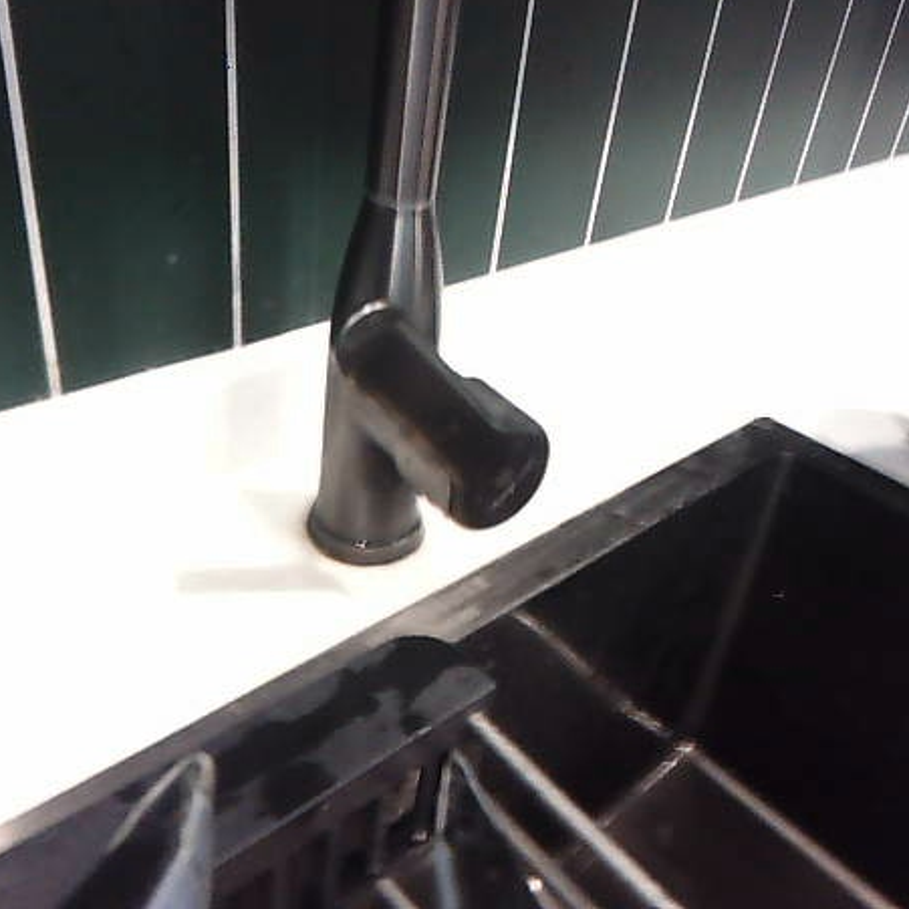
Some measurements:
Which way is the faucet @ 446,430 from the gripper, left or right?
right
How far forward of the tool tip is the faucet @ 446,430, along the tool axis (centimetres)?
17.1 centimetres
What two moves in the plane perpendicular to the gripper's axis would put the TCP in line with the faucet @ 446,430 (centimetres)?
1.6 centimetres to the right; 5.2 centimetres down
